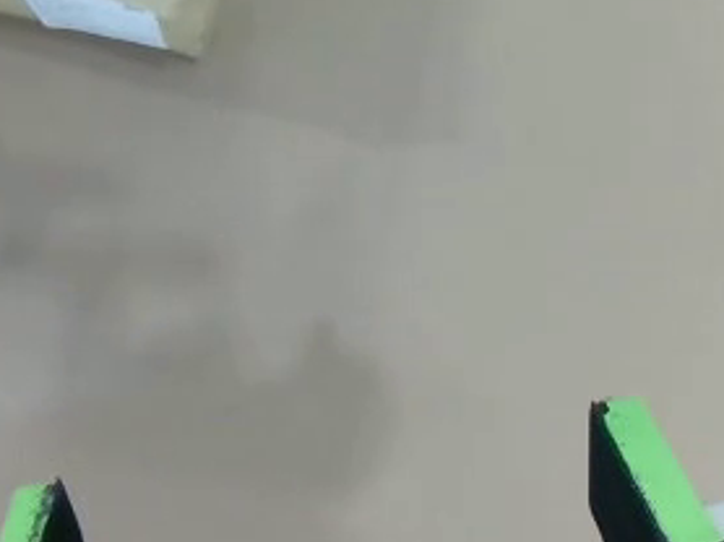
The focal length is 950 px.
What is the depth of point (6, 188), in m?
0.376
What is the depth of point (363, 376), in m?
0.381
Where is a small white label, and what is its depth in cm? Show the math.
Location: (92, 6)
Edges: (24, 1), (159, 27)
Apparent size = sqrt((159 - 24)^2 + (27 - 1)^2) = 137 px
Real size ≈ 5.4 cm
Depth = focal length * real size / apparent size = 950 * 5.4 / 137 = 37.4 cm
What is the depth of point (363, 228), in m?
0.389
